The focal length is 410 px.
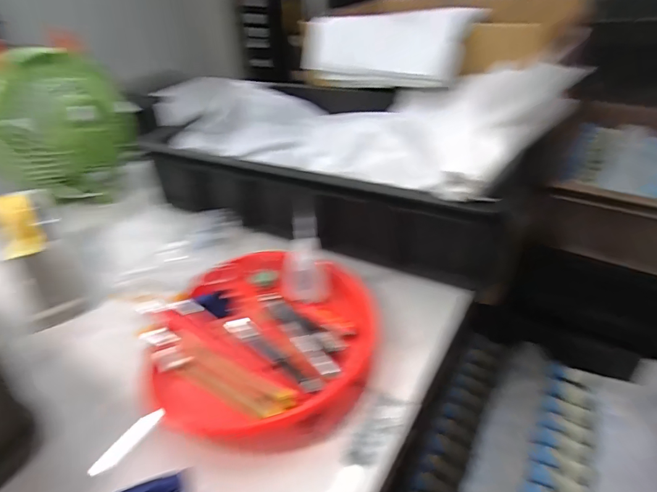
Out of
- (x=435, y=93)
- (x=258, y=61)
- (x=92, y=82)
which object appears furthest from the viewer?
(x=258, y=61)

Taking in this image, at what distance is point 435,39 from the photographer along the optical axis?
0.700m

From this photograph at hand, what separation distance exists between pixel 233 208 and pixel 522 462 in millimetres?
522

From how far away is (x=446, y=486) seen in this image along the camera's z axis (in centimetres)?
50.3

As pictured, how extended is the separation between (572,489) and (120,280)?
0.630m

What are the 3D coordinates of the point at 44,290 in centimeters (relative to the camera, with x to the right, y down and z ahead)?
(-34.4, 5.3, 49.0)

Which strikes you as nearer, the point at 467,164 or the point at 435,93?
the point at 467,164

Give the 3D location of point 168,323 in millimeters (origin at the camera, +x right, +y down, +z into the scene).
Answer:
(-186, 90, 471)

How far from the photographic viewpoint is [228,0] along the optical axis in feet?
8.022

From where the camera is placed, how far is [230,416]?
0.381 m

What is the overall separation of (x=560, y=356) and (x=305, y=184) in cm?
49.5

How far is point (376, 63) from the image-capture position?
2.592 ft

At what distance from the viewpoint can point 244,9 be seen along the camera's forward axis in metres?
2.372

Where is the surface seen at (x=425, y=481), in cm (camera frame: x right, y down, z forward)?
(11.8, 29.0, 50.5)

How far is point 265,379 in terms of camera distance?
1.330 feet

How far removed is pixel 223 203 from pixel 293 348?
0.313m

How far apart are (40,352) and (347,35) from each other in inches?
28.59

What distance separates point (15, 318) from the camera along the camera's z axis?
478mm

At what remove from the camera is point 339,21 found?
2.606ft

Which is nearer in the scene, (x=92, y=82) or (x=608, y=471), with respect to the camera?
(x=608, y=471)

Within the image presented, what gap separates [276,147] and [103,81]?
31.9 cm

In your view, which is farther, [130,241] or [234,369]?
[130,241]

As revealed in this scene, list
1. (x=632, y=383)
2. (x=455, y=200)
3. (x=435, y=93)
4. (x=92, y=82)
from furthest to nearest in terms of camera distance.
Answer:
(x=435, y=93) > (x=92, y=82) > (x=632, y=383) > (x=455, y=200)
